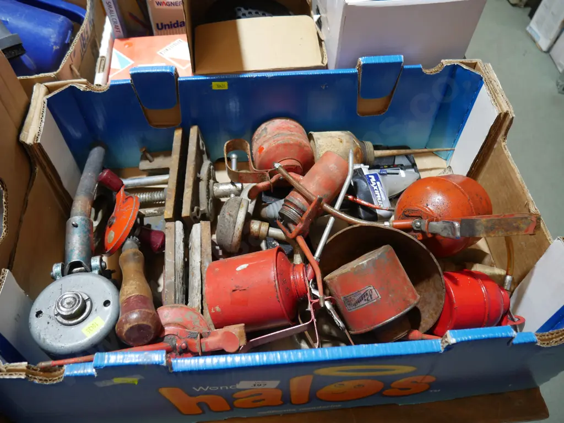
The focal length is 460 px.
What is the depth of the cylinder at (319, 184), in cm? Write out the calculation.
Edge pixels: (342, 157), (285, 224)
True size parallel to the image plane ≈ 11.7 cm
Size in the image = √((342 − 285)² + (224 − 157)²) = 88 px
Distance = focal length × true size ÷ size in the image = 460 × 11.7 ÷ 88 = 61.2 cm
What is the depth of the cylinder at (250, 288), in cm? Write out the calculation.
Edge pixels: (205, 288), (307, 288)
True size parallel to the image plane ≈ 12.3 cm
Size in the image = 307 − 205 = 102 px
Distance = focal length × true size ÷ size in the image = 460 × 12.3 ÷ 102 = 55.5 cm
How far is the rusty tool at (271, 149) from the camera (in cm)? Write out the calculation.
Edge pixels: (223, 150), (313, 150)
True size parallel to the image plane ≈ 13.4 cm
Size in the image = 313 − 223 = 90 px
Distance = focal length × true size ÷ size in the image = 460 × 13.4 ÷ 90 = 68.5 cm
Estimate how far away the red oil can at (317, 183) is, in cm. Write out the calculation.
Edge pixels: (341, 156), (285, 224)
True size parallel to the image plane ≈ 11.7 cm
Size in the image = √((341 − 285)² + (224 − 156)²) = 88 px
Distance = focal length × true size ÷ size in the image = 460 × 11.7 ÷ 88 = 61.2 cm
